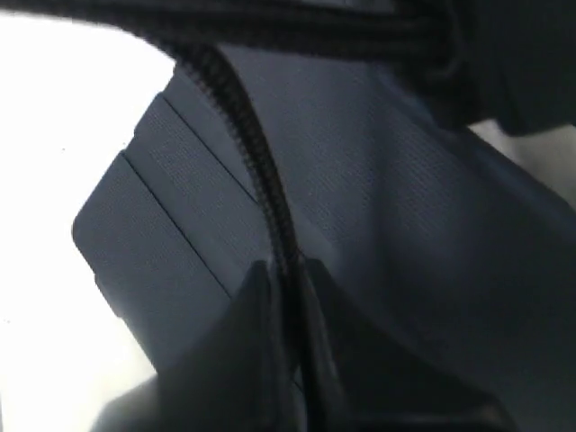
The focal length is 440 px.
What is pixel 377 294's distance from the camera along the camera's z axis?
15.6 cm

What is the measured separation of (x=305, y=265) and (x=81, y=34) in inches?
13.21

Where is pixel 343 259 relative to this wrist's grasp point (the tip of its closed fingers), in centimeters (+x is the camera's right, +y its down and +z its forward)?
(1.9, -0.8, 4.4)

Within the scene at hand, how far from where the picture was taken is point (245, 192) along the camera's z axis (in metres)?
0.182

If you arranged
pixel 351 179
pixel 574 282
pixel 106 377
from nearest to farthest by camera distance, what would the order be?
pixel 574 282 → pixel 351 179 → pixel 106 377

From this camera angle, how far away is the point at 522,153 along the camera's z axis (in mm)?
186

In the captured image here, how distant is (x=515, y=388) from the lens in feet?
0.439

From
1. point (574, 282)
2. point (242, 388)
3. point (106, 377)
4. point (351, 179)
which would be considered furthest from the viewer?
point (106, 377)

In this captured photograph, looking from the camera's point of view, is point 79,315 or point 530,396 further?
point 79,315

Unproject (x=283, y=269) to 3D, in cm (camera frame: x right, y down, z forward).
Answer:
(-0.1, 1.8, 10.8)

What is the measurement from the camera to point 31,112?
0.390 meters

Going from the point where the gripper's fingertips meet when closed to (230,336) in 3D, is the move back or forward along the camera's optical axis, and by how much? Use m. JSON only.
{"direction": "back", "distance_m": 0.041}

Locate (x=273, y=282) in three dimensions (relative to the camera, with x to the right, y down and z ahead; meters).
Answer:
(-0.003, 0.020, 0.101)

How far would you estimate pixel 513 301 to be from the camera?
13.5 centimetres

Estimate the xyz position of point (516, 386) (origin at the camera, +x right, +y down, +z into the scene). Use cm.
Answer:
(6.9, 5.7, 13.4)

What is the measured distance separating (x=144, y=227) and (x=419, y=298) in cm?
13.2

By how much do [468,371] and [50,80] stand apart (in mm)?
381

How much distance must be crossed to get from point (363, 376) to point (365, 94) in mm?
119

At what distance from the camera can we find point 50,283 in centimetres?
36.1

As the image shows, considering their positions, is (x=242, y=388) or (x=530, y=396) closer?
(x=242, y=388)

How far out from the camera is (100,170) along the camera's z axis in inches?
13.28

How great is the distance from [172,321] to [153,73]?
0.188 m

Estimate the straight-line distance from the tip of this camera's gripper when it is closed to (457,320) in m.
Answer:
0.058

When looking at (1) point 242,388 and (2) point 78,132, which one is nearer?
(1) point 242,388

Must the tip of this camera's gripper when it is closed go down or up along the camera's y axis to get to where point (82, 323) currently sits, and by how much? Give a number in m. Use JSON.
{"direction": "down", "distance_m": 0.064}

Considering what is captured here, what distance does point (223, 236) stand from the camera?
0.612ft
